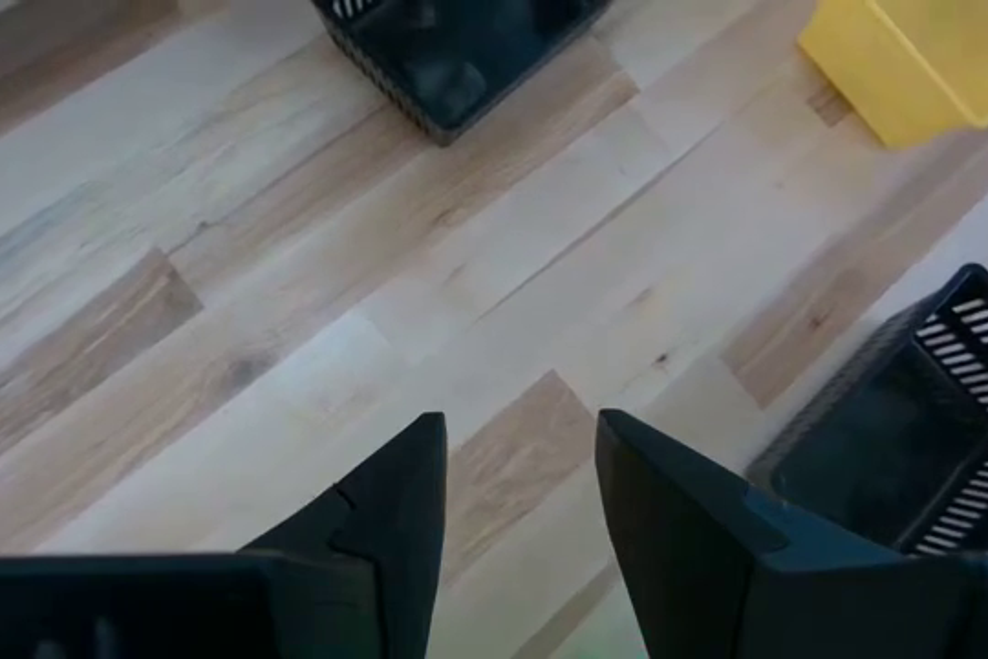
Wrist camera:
If x were measured leftward from the right edge, which of the black basket at pixel 910,454 and the image centre would have the higher x, the object or the centre?
Answer:
The centre
To get the black basket at pixel 910,454 out of the picture by the longest sideways route, do I slide it right or left?
Answer:
Left
Suppose a half-photo thumbnail must include the part of the yellow basket at pixel 913,70. Which half, right or left, should it show?
Answer:
Right
